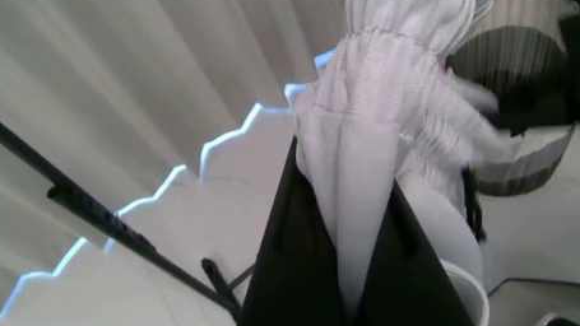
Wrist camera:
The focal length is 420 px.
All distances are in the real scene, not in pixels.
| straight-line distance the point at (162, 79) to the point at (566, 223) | 124 cm |
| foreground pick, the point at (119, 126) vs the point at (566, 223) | the point at (566, 223) |
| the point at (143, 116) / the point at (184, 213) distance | 37 cm |
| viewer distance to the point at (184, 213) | 148 cm |
